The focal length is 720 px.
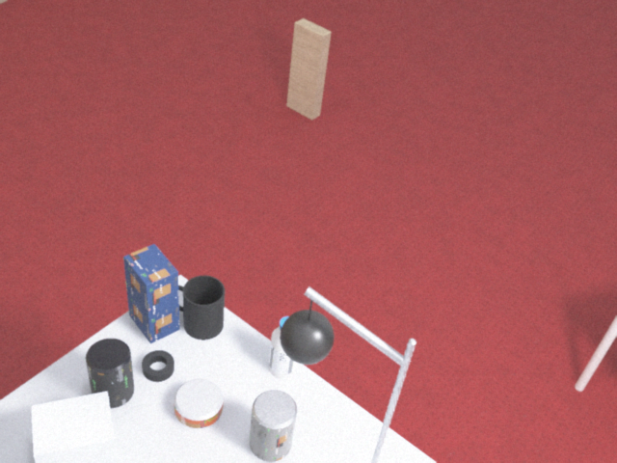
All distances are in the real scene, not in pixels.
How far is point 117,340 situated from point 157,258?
0.543 feet

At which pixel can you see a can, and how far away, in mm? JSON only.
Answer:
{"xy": [111, 370], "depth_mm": 1192}

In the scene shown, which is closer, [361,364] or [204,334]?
[204,334]

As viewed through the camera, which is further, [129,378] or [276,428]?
[129,378]

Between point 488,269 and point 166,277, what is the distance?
171.6 cm

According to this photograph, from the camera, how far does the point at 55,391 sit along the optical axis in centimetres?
127.7

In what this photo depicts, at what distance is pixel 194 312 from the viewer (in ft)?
4.396

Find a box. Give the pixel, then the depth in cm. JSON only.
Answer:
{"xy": [74, 430], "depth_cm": 112.6}

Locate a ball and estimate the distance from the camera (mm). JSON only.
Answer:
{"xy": [307, 337], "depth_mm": 850}

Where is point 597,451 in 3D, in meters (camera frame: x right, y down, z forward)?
(0.873, 0.666, 2.187)

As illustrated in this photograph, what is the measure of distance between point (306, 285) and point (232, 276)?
0.262 metres

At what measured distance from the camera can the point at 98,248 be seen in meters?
2.597

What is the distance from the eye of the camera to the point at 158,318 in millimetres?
1340

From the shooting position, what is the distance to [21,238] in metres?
2.593

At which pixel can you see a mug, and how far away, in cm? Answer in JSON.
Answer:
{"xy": [202, 315], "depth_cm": 134.4}

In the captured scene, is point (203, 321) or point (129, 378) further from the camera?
point (203, 321)

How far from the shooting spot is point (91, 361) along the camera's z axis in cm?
119.9

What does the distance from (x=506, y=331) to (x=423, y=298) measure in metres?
0.305

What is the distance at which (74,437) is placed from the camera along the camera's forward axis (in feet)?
3.666

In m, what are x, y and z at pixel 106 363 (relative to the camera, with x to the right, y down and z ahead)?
(-0.335, 0.218, 1.199)

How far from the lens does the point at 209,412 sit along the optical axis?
1237 millimetres
